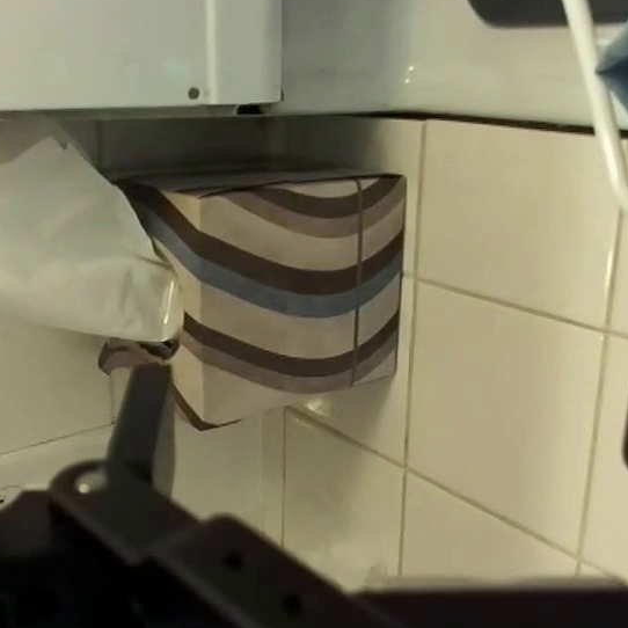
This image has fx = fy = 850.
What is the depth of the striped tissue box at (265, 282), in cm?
42.1
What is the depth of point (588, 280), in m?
0.367
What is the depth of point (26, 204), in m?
0.362
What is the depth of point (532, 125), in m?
0.380
